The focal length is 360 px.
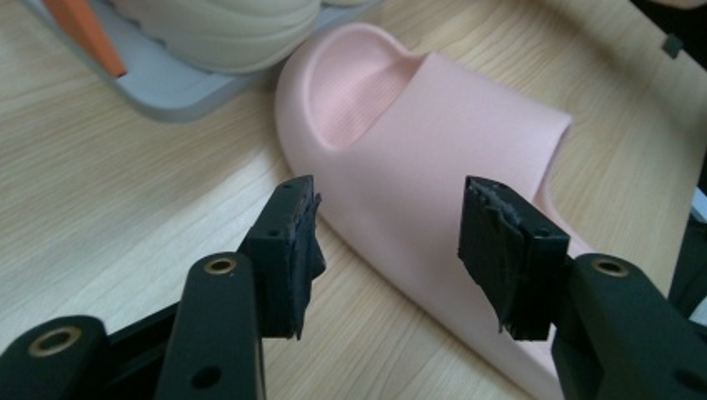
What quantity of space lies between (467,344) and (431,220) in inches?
2.86

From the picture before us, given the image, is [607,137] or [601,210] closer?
[601,210]

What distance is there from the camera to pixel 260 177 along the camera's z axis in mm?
186

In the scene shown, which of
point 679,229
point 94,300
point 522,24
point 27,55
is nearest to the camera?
point 94,300

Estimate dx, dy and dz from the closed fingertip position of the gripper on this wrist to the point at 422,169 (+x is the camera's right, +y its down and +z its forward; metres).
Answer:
(0.020, -0.015, 0.043)

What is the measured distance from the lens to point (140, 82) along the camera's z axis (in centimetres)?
17.3

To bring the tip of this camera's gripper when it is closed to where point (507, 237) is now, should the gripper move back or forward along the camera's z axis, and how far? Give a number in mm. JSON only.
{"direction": "back", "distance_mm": 32}

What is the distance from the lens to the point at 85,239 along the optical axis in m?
0.15

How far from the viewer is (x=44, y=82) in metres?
0.17

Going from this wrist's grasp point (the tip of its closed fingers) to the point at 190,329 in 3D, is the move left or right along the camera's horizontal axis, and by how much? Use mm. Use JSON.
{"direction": "left", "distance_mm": 35}

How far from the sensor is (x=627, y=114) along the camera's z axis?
0.33 m

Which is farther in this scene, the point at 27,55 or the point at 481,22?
the point at 481,22

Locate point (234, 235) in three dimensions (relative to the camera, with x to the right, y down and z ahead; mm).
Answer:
(-56, 17, 170)

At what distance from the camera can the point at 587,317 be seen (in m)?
0.06

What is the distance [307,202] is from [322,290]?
0.09 m

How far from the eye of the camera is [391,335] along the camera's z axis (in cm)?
17.6

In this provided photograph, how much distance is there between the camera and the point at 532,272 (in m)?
0.07

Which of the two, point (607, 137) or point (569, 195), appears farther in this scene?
point (607, 137)

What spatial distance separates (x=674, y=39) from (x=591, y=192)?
0.32 metres

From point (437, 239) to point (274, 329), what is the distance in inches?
3.70

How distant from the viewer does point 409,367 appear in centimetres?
17.3

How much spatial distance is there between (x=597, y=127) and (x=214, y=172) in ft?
1.01

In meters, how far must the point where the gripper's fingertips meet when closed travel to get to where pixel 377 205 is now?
0.05

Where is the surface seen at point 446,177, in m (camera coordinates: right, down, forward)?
(0.039, -0.010, 0.153)

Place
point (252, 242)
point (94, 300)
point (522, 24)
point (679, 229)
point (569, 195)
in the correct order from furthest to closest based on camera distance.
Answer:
point (522, 24)
point (679, 229)
point (569, 195)
point (94, 300)
point (252, 242)

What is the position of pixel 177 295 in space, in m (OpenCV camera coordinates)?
(-0.074, 0.040, 0.152)

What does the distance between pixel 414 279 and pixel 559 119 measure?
0.10m
